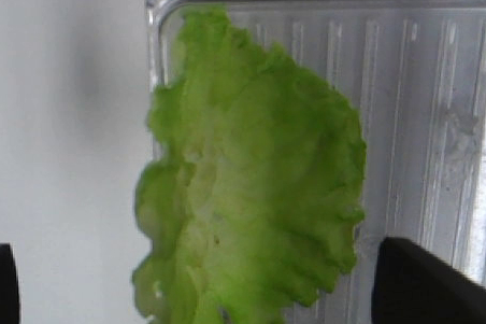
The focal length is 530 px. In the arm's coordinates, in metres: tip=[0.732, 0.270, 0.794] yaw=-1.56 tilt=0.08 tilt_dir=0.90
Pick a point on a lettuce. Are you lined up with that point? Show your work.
Lettuce: pixel (247, 210)
Going straight down, the gripper lands at: (200, 206)
Gap right in the picture: about 0.015 m
Gap up in the picture: about -0.006 m
Picture right, in the arm's axes = (cos(yaw), sin(yaw)) = (cos(-1.56), sin(-1.56)) = (0.011, -1.000)
Picture up, in the arm's axes = (-sin(yaw), cos(yaw)) = (1.000, 0.011)
Move = gap right * picture right + gap up * picture up = 0.015 * (0.011, -1.000) + (-0.006) * (1.000, 0.011) = (-0.006, -0.015) m
Goal = tip + move = (0.732, 0.270) + (-0.006, -0.015) = (0.726, 0.255) m
Length of the move = sqrt((-0.006)^2 + (-0.015)^2) = 0.016 m
Lined up (within 0.02 m)? 0.016 < 0.02, so yes
